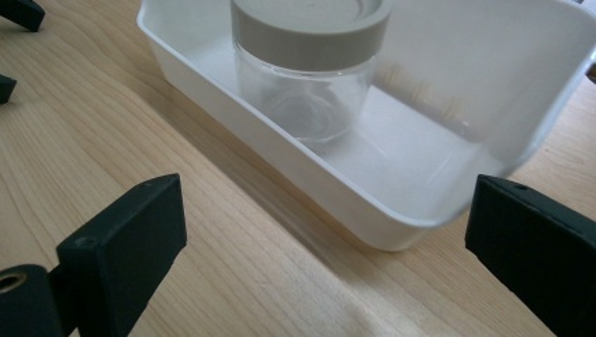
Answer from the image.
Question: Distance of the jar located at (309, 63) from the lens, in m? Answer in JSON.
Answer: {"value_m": 0.134}

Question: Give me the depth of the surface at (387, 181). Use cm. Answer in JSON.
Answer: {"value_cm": 19.2}

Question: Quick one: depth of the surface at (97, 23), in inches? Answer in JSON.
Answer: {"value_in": 11.1}

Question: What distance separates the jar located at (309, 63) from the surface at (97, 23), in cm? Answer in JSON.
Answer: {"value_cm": 25.7}

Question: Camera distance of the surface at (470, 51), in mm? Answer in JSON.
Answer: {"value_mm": 193}

